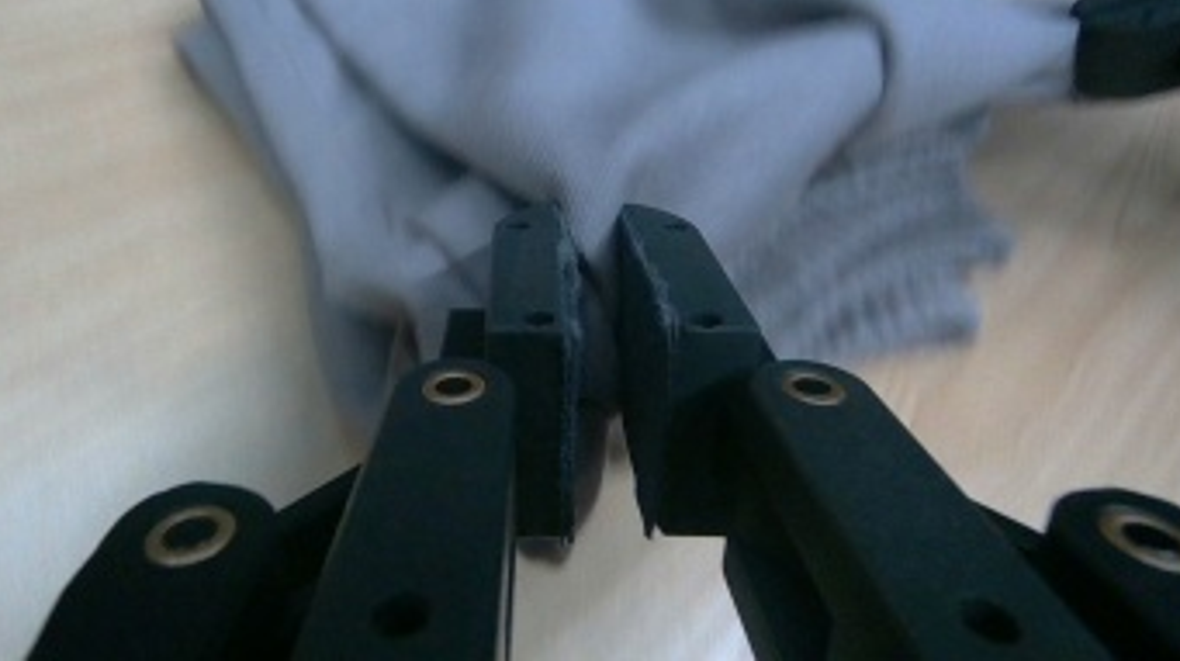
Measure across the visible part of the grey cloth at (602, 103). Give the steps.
True size ≈ 18.3 cm
Edges: (262, 153), (1074, 36)
Size in the image = √((1074 - 262)² + (153 - 36)²) = 820 px
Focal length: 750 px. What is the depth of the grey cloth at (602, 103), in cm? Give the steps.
Depth = focal length · true size / size in the image = 750 · 18.3 / 820 = 16.7 cm
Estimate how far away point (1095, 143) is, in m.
0.254
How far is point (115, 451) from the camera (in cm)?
13.8
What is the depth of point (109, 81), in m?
0.188
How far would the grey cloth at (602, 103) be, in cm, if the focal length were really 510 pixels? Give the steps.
Depth = focal length · true size / size in the image = 510 · 18.3 / 820 = 11.4 cm
